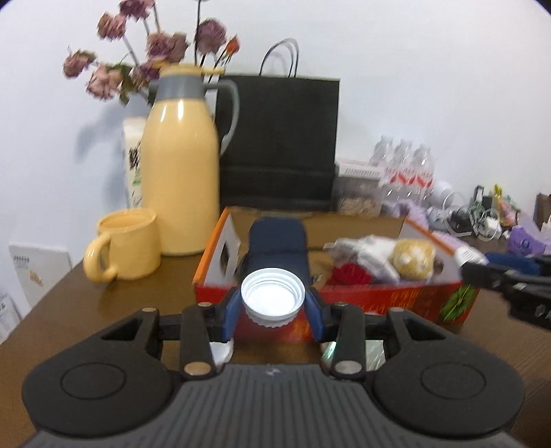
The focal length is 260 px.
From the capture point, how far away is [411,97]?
0.569 meters

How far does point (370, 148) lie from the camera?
62.0 cm

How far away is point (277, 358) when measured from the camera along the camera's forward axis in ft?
0.720

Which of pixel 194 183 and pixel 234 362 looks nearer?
pixel 234 362

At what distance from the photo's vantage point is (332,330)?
9.8cm

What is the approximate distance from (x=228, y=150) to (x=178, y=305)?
0.338m

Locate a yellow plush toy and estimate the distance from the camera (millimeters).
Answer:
(415, 257), 293 millimeters

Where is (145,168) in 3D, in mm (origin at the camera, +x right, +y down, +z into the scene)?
(-203, -97, 362)

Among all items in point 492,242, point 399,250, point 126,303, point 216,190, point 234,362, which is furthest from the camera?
point 492,242

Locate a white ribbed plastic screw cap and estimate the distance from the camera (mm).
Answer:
(273,296), 134 mm

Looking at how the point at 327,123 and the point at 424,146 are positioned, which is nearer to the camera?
the point at 327,123

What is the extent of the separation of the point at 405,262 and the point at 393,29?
25.60 inches

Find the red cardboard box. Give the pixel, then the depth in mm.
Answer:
(379, 300), 219 mm

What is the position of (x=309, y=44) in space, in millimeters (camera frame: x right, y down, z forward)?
(89, -462, 517)

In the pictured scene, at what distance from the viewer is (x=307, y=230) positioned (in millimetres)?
435

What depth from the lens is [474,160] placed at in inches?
24.99

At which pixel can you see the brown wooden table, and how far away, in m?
[103,310], 0.254 m

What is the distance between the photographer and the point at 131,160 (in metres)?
0.424

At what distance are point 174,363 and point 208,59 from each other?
0.536 meters

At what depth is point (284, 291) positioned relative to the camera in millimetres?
137

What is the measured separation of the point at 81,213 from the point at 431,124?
1085 mm

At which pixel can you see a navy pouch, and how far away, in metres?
(277, 246), 0.299 metres
